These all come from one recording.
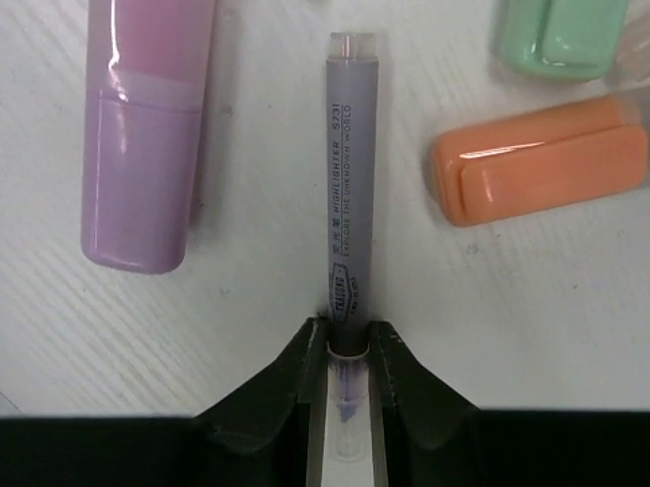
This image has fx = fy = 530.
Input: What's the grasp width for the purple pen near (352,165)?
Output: 0.011 m.
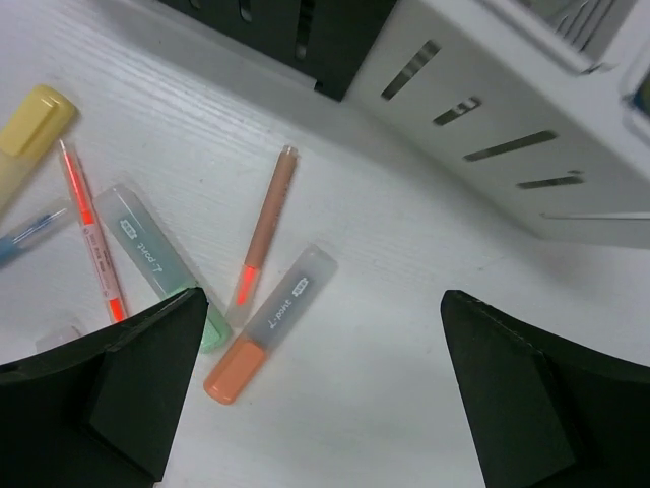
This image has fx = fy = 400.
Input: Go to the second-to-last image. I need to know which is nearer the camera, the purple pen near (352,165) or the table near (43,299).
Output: The purple pen.
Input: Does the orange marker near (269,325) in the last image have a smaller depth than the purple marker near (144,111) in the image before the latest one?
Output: No.
